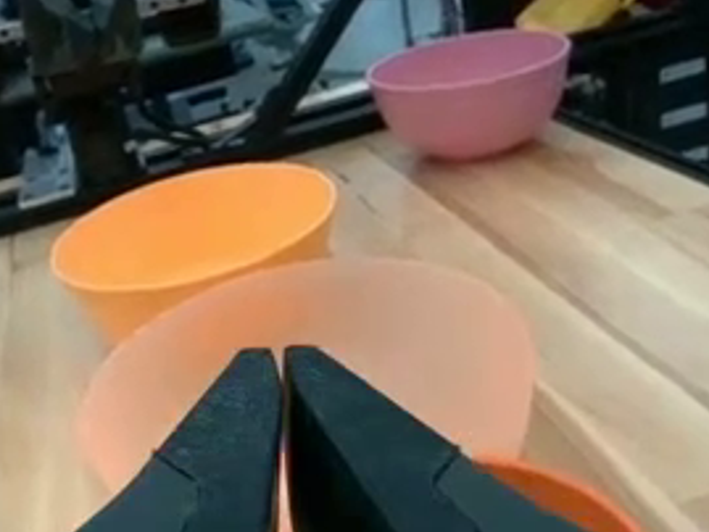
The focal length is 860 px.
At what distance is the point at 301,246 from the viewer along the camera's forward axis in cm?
42.5

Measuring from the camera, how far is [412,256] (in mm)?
549

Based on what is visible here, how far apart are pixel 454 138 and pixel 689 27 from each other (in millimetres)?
324

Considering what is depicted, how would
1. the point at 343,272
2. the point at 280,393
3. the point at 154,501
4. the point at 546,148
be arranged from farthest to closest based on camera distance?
the point at 546,148
the point at 343,272
the point at 280,393
the point at 154,501

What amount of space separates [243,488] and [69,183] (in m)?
0.720

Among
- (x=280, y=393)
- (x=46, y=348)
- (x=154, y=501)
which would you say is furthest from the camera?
(x=46, y=348)

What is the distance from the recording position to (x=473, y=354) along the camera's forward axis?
355 mm

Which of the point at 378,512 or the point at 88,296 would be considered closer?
the point at 378,512

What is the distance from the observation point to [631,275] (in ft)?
1.593

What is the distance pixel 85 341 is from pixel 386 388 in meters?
0.219

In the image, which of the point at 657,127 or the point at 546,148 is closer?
the point at 546,148

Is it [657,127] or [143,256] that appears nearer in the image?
[143,256]

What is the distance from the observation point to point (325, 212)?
45.4 cm

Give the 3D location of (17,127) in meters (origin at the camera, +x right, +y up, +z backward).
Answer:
(-0.408, 0.168, -0.979)

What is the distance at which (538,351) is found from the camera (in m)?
0.434

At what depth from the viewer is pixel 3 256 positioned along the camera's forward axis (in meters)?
0.670

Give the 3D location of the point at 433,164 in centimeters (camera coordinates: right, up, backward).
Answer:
(5.9, 8.0, -68.7)

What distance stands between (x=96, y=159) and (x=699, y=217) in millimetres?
460

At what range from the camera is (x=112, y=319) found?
42.1cm

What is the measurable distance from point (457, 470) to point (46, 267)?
0.609m

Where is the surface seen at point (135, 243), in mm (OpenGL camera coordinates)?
(-139, 14, -529)

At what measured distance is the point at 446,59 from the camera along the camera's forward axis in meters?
0.732

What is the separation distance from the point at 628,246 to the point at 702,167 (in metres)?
0.116
